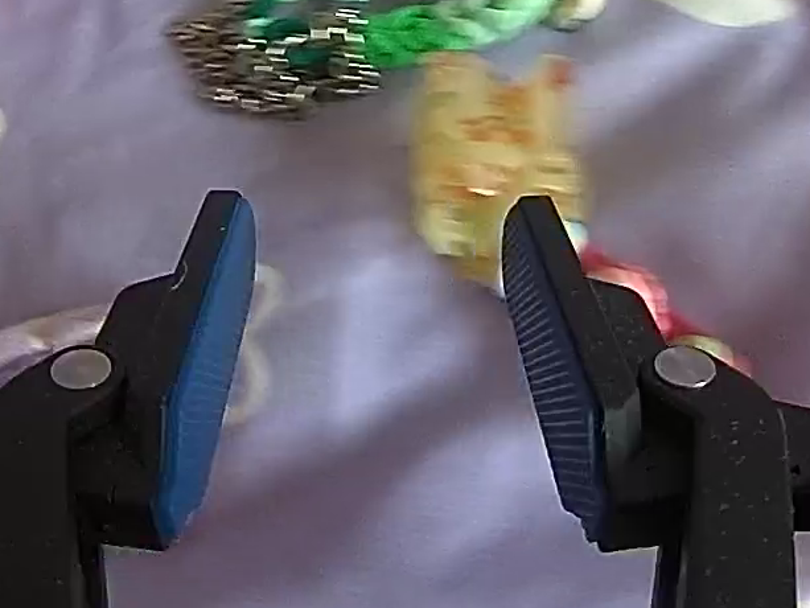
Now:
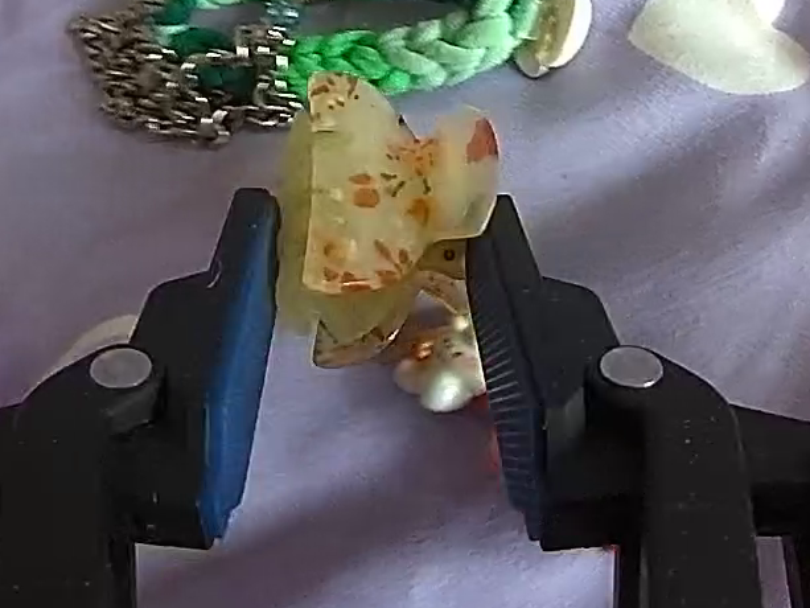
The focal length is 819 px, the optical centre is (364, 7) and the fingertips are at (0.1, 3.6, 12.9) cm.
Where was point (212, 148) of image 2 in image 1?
[302, 119]
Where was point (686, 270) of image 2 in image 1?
[698, 174]
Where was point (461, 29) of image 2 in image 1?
out of view
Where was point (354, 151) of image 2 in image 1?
[463, 101]
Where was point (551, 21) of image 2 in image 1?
out of view
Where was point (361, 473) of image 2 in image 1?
[450, 367]
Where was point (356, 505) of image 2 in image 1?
[447, 395]
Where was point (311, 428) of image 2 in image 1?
[405, 334]
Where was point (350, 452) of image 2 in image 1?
[441, 350]
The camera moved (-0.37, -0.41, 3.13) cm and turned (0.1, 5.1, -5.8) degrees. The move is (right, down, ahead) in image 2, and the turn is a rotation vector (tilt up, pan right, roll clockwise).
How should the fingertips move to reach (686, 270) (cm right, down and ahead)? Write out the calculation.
Same point in image 1: (698, 174)
Lens distortion: large, but it has little effect on this depth
Without the rotation = (698, 174) rotated by (-0.1, -5.1, 5.8) degrees = (598, 199)
Disparity in x = 598 - 686 = -88 px
Pixels from centre = 598 - 364 = 234 px
Depth = (focal length * move right - pixels from centre * move ahead) / disparity = (819 * (-0.37) - 234 * 3.13) / (-88) = (-303.03 - 732.42) / (-88) = -1035.45 / (-88) = 11.8 cm
Right of the camera ~ 5.1 cm
Down from the camera ~ 4.2 cm
Offset = (right, down, depth) - fingertips = (5.1, 4.2, 11.8) - (0.1, 3.6, 12.9) = (5.0, 0.6, -1.1) cm
Would closing now pinch that exact spot? maybe
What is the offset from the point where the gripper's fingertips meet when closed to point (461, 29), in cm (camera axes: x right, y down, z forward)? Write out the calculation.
Same point in image 1: out of view, so can't triangulate
Estimated depth ~ 14.9 cm
Right of the camera = (x - centre x) * depth / focal length = (461 - 364) * 14.9 / 819 = 1.8 cm
Down from the camera = (y - centre y) * depth / focal length = (29 - 7) * 14.9 / 819 = 0.4 cm
Offset = (right, down, depth) - fingertips = (1.8, 0.4, 14.9) - (0.1, 3.6, 12.9) = (1.7, -3.2, 2.0) cm
Would closing now pinch that exact spot? no
